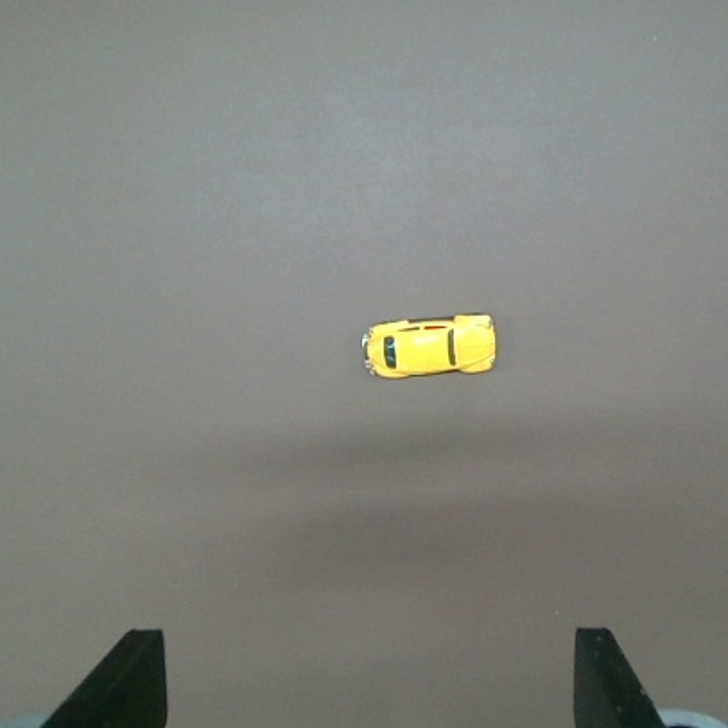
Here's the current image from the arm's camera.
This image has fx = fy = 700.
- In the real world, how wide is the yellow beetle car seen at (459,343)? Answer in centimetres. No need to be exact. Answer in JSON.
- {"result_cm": 4}
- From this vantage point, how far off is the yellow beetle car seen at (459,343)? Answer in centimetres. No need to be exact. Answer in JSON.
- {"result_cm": 56}
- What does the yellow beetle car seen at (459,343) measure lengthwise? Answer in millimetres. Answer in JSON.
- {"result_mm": 108}
